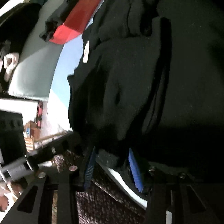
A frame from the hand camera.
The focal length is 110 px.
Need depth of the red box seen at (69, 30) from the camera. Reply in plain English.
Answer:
That's 23.3 cm.
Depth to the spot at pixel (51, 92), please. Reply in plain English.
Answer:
Approximately 40.4 cm.
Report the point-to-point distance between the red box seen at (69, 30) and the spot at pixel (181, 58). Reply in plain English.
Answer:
I get 30.8 cm.
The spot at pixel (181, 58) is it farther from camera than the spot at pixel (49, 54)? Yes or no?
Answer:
no
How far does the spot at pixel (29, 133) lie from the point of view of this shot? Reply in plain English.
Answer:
Maybe 255.0 cm.
